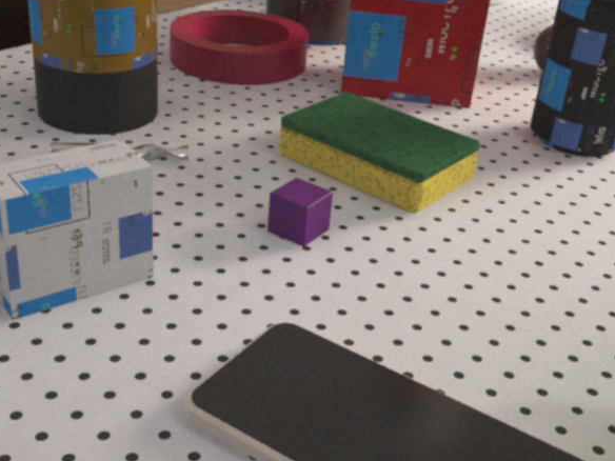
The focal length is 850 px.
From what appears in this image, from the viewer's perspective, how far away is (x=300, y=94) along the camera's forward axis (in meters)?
0.61

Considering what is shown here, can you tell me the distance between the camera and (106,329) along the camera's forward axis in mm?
359

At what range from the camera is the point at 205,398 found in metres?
0.32

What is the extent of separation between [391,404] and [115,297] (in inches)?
5.33

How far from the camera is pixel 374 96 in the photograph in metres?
0.61

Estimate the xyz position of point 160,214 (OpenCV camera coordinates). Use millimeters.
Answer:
(-77, -9, 445)

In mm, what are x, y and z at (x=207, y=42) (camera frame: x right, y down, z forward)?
(-72, -136, 614)

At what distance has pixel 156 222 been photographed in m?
0.44

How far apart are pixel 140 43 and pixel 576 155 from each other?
11.27 inches

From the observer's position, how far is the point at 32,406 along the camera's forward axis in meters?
0.32

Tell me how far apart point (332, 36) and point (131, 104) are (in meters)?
0.23

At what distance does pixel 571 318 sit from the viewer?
1.292ft

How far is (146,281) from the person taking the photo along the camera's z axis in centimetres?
39.1

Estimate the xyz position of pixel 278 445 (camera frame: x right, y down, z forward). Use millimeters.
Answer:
(-10, 75, 298)

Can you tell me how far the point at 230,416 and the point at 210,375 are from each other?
0.080ft

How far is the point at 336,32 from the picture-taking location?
0.69 m
